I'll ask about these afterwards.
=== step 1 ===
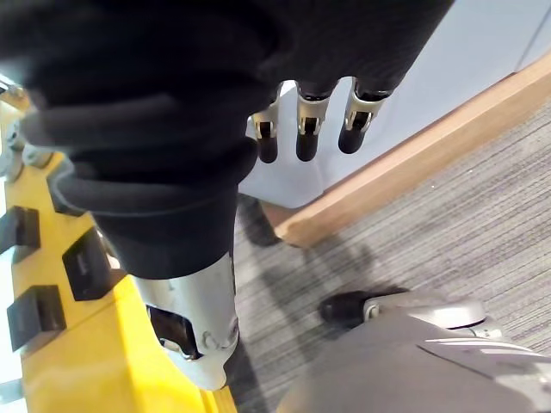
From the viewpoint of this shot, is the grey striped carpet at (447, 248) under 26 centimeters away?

no

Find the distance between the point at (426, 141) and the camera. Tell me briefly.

It's 40.8 centimeters away.

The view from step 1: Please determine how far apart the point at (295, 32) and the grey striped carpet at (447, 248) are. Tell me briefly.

Just about 58.9 centimeters.

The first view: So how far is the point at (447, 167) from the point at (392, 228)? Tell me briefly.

Close to 16.6 centimeters.

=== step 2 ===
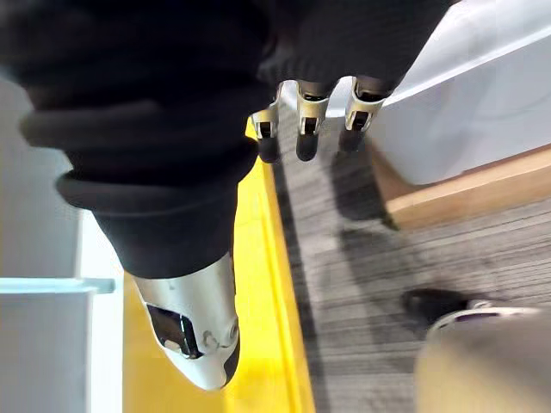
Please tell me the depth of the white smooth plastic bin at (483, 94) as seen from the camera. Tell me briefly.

Approximately 17.8 centimeters.

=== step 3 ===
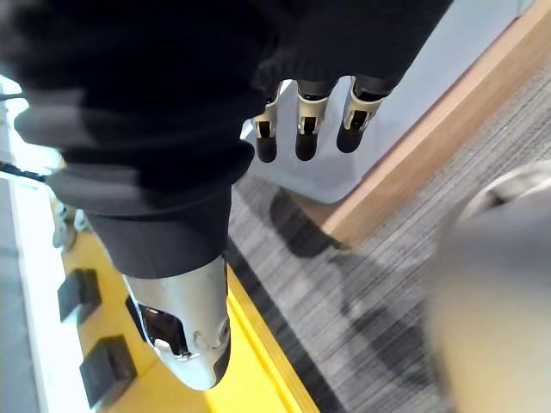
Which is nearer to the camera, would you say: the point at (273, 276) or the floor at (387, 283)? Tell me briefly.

I'd say the floor at (387, 283).

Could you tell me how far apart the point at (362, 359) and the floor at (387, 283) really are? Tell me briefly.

Roughly 16.5 centimeters in a straight line.

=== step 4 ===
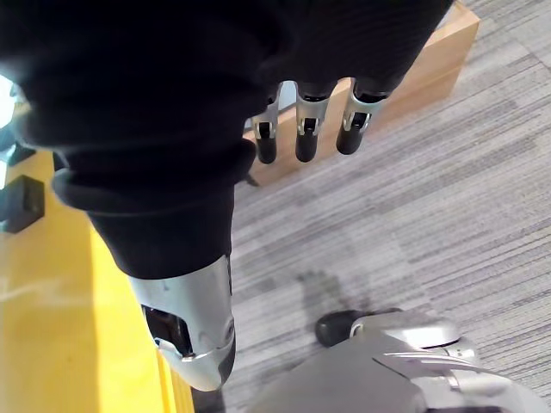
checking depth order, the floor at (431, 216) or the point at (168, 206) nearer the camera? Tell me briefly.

The point at (168, 206), it seems.

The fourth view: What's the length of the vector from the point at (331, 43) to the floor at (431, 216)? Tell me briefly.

About 60.6 centimeters, straight-line.

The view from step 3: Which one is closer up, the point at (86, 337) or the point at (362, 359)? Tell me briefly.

The closer one is the point at (362, 359).

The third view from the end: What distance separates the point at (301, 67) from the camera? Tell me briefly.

6.4 centimeters, roughly.

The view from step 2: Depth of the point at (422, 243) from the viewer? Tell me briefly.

54.7 centimeters.

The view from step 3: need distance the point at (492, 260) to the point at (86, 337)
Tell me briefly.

About 82.2 centimeters.

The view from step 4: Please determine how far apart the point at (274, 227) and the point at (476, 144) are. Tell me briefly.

Around 49.2 centimeters, point to point.

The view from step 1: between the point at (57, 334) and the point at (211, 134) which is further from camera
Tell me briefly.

I'd go with the point at (57, 334).

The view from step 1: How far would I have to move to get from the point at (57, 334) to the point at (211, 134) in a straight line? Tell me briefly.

approx 69.8 centimeters

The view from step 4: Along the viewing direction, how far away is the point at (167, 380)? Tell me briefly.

I'd say 42.7 centimeters.

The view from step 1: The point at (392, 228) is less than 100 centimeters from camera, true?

yes

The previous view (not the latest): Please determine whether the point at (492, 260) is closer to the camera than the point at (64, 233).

yes

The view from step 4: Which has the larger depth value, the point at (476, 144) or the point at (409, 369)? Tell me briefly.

The point at (476, 144) is further.

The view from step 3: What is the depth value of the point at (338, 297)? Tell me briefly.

Somewhere near 58.9 centimeters.

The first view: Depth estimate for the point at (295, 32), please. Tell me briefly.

5.0 centimeters from the camera.

